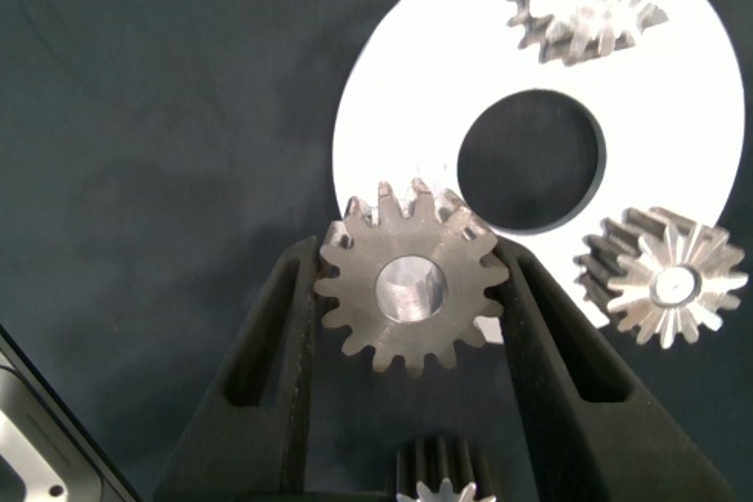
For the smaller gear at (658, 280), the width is 1.8in.
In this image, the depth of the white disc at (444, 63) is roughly 6.3in.
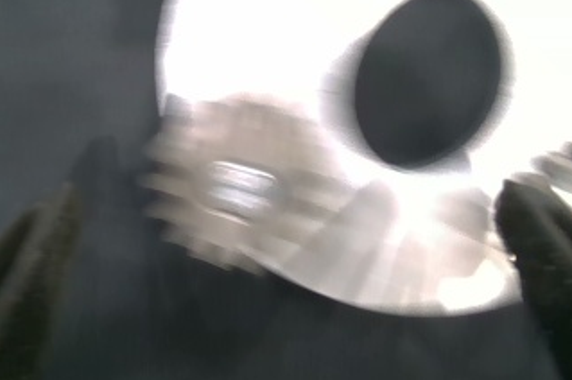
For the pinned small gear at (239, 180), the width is 1.9in.
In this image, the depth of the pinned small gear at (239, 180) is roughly 6.4in.
